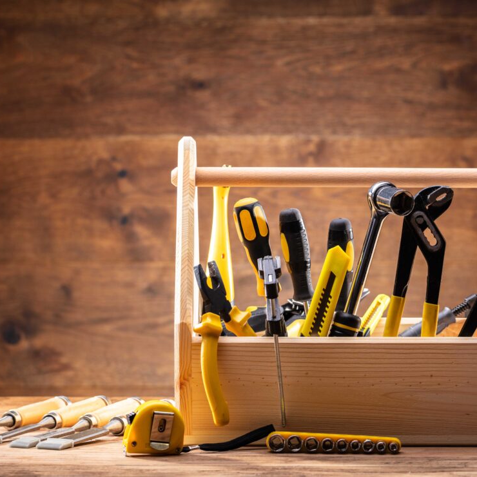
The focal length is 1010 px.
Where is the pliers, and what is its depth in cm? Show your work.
Location: (211, 334)
Edges: (213, 262), (216, 425)
Apparent size = sqrt((216 - 213)^2 + (425 - 262)^2) = 163 px
True size: about 15.1 cm
Depth = focal length * true size / apparent size = 1010 * 15.1 / 163 = 93.6 cm
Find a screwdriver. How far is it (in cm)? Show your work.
Location: (274, 318)
Edges: (267, 255), (284, 425)
Apparent size = sqrt((284 - 267)^2 + (425 - 255)^2) = 171 px
True size: about 15.8 cm
Depth = focal length * true size / apparent size = 1010 * 15.8 / 171 = 93.3 cm
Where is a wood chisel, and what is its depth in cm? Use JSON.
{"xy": [9, 419], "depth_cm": 100.7}
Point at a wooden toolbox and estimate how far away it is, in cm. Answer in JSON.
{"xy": [401, 365], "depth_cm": 93.4}
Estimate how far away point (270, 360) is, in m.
0.937
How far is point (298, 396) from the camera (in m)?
0.938
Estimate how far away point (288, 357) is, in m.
0.937
